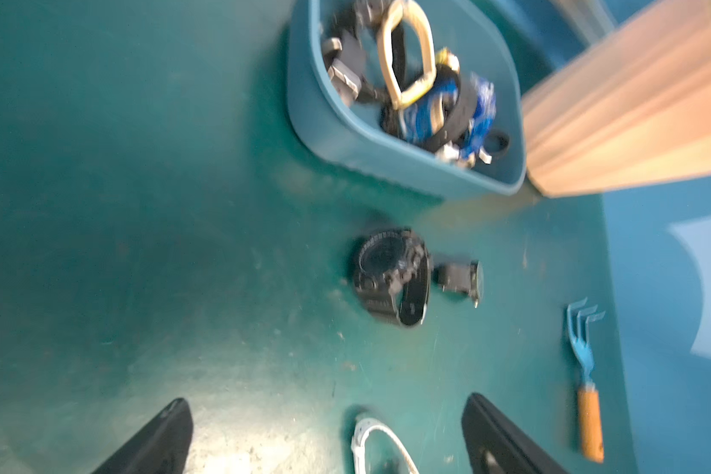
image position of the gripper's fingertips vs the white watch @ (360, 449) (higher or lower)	Higher.
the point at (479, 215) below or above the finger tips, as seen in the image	Above.
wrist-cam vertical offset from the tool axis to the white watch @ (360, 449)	Down 13.4 cm.
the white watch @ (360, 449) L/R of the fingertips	Right.
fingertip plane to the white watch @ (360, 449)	5.3 cm.
